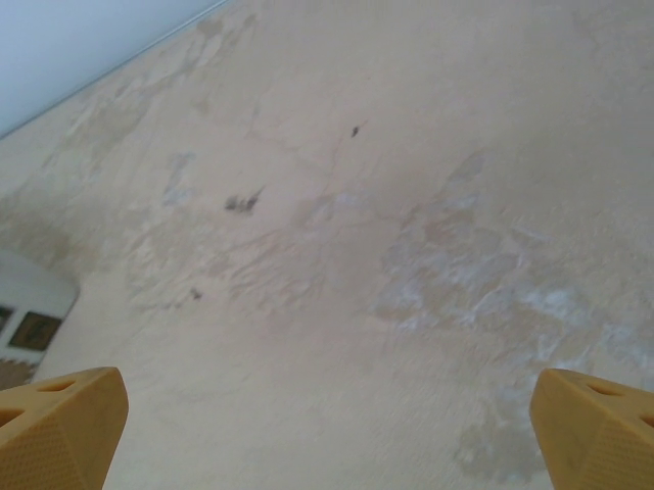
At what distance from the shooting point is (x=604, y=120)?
22.1 centimetres

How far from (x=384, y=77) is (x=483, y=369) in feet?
0.708

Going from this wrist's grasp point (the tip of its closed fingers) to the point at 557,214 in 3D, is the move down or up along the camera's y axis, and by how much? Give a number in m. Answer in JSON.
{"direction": "up", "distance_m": 0.049}

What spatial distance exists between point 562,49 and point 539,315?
172 mm

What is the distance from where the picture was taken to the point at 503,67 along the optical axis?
0.860 feet

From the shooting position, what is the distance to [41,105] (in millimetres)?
590

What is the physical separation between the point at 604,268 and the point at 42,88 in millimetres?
698

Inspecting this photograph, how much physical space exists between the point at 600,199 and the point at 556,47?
0.112 meters

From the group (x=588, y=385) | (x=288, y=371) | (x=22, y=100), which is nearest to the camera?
(x=588, y=385)

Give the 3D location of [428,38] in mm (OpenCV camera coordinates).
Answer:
(78, -153, 298)

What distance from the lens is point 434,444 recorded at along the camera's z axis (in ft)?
0.625

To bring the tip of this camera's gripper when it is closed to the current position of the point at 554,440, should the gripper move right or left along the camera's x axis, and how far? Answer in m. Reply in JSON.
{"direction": "right", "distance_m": 0.049}

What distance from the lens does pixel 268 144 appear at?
0.320 metres

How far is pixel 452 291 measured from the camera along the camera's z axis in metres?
0.217

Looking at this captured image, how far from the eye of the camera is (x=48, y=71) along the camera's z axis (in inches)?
21.73

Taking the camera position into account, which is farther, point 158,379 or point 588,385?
point 158,379

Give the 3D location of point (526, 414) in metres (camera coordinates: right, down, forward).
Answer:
(0.092, 0.078, 0.181)

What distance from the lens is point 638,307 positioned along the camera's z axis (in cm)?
18.1

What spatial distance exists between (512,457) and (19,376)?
13.58 inches

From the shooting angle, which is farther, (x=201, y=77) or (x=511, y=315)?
(x=201, y=77)

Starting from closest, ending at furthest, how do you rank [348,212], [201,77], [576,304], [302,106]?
[576,304]
[348,212]
[302,106]
[201,77]

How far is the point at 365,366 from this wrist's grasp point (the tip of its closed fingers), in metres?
0.131

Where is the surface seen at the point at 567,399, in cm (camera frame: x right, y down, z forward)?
(5.0, 3.2, 8.1)

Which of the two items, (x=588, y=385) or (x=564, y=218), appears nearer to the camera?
(x=588, y=385)

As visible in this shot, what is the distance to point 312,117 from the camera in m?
0.313

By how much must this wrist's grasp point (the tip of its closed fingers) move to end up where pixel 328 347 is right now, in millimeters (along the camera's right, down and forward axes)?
(2, 27, 138)

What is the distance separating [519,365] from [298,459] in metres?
0.123
